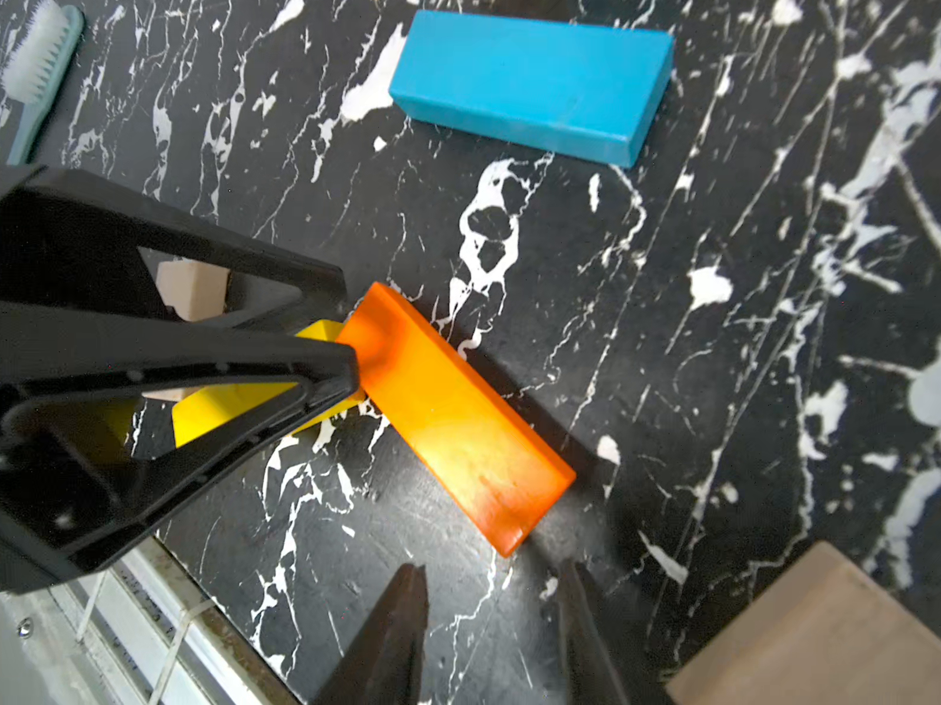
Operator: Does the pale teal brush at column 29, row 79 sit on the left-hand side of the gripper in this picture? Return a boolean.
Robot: true
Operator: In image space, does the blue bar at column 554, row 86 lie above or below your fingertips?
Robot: above
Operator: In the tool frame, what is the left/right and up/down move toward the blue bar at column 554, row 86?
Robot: 1.7 centimeters to the right, 10.3 centimeters up
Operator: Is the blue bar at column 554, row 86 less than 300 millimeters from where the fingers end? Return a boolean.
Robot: true
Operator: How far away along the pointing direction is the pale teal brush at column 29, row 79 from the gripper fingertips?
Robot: 25.1 centimeters
